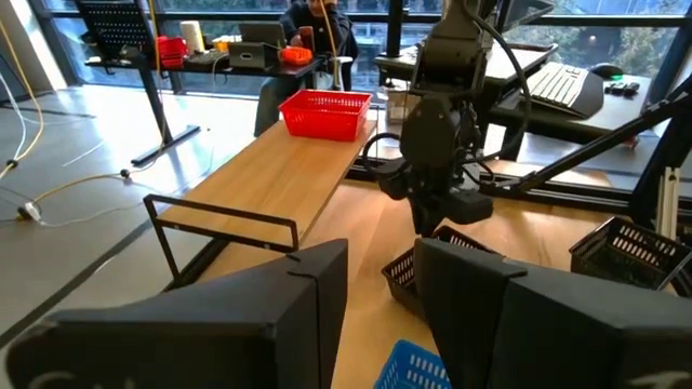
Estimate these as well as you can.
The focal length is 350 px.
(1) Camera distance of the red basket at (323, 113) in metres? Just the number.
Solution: 0.64
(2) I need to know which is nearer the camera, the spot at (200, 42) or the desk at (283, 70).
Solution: desk at (283, 70)
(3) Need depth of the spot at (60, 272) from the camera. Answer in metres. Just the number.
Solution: 1.82
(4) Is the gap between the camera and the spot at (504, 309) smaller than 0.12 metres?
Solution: yes
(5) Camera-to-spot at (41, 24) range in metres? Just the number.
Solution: 3.98
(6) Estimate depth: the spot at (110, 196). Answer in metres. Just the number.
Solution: 2.51
